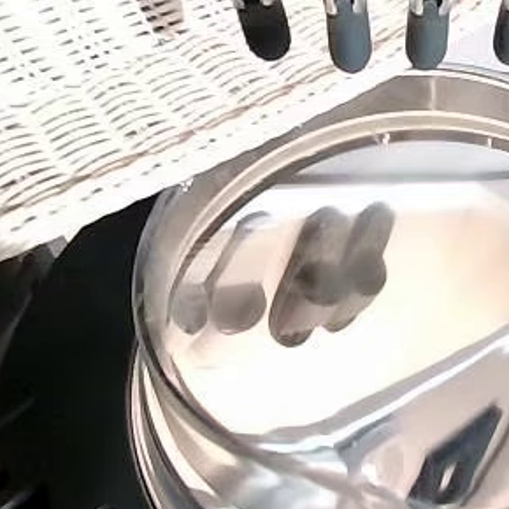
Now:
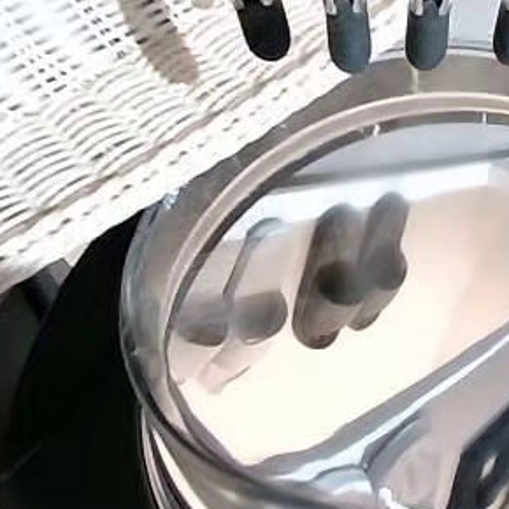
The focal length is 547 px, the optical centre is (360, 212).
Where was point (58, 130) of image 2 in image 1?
[93, 103]
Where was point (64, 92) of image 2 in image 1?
[102, 68]
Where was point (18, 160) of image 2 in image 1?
[51, 126]
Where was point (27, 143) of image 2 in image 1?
[62, 110]
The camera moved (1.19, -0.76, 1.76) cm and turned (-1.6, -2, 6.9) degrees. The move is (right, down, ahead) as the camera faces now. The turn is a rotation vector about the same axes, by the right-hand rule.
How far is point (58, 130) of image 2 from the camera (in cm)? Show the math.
In image 1: (93, 103)
Lens distortion: small
With the camera's turn undone = (93, 103) rotated by (1.6, 2, -6.9) degrees = (103, 120)
Shift in x = 103 − 58 = 45 px
Pixels from centre = 103 − 360 = -257 px
Depth = (focal length × move right − pixels from centre × move ahead) ÷ shift = (547 × 1.19 − (-257) × 1.76) ÷ 45 = (650.93 − (-452.32)) ÷ 45 = 1103.25 ÷ 45 = 24.5 cm
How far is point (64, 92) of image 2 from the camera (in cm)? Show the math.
In image 1: (102, 68)
Lens distortion: small
With the camera's turn undone = (102, 68) rotated by (1.6, 2, -6.9) degrees = (107, 85)
Shift in x = 107 − 64 = 43 px
Pixels from centre = 107 − 360 = -253 px
Depth = (focal length × move right − pixels from centre × move ahead) ÷ shift = (547 × 1.19 − (-253) × 1.76) ÷ 43 = (650.93 − (-445.28)) ÷ 43 = 1096.21 ÷ 43 = 25.5 cm
